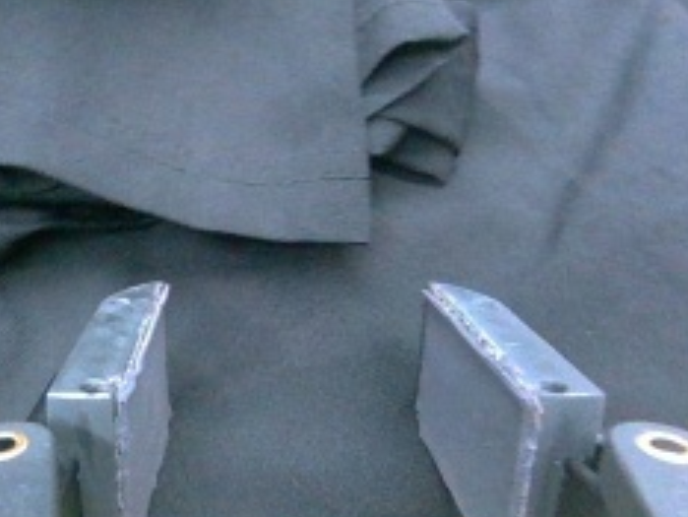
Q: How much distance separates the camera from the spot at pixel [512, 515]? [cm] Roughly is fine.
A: Its depth is about 8 cm.
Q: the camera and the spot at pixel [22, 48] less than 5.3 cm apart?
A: no
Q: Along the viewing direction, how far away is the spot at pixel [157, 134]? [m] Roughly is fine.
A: It's about 0.14 m away.
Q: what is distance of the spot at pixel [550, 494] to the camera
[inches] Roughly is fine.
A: 3 in, roughly.
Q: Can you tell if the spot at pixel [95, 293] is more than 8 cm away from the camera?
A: yes
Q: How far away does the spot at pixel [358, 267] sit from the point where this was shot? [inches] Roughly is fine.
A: It's about 6 in away.
